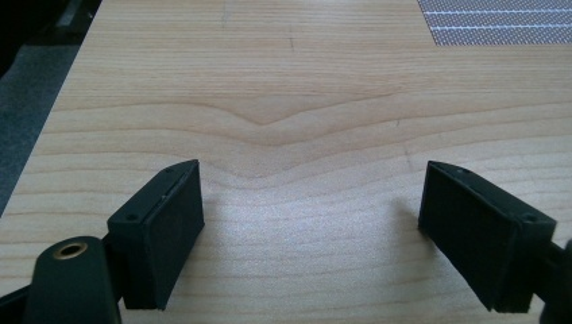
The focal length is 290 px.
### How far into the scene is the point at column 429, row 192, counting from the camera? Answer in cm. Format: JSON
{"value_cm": 8.6}

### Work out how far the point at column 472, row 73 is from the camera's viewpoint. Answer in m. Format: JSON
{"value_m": 0.137}

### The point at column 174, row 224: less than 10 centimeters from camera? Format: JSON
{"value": true}

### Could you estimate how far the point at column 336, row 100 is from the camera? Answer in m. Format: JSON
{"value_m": 0.128}

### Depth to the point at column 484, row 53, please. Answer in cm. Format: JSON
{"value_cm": 14.3}

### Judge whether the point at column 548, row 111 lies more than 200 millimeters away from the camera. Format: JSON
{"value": false}

